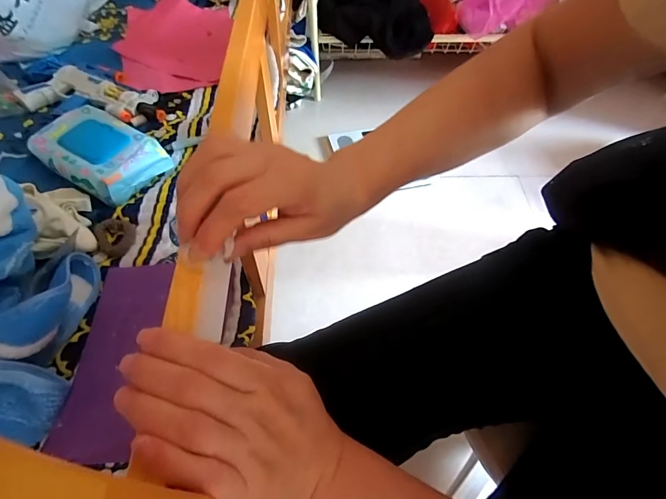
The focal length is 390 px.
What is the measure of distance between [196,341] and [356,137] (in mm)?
1031

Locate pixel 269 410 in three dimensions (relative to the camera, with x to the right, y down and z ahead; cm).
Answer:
(-3.4, 8.6, 20.6)

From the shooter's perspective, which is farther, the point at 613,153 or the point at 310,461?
the point at 613,153

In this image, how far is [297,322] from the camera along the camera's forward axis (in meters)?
0.83

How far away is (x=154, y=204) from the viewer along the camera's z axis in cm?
50.4

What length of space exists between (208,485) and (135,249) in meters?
0.38

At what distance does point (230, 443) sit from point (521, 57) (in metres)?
0.34

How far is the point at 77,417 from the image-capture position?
1.168 ft

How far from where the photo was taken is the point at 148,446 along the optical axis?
0.544 ft

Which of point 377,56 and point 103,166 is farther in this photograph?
point 377,56

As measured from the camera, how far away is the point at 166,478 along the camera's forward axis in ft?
0.54

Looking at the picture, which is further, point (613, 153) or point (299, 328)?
point (299, 328)

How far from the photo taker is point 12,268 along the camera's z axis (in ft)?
1.14

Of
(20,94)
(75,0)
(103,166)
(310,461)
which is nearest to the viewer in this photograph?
(310,461)

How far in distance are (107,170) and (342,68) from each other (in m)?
1.08

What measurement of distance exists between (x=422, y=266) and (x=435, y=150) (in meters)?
0.66

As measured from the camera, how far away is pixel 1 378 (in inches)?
12.69

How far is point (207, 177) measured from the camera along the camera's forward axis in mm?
216

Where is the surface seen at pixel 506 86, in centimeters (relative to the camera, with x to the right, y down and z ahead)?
(13.8, -13.0, 31.2)

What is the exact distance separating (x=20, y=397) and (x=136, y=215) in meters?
0.25

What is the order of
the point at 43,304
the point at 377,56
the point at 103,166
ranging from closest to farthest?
the point at 43,304
the point at 103,166
the point at 377,56

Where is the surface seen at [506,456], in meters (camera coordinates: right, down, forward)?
(0.174, 0.208, 0.394)

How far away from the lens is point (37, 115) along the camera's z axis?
630mm
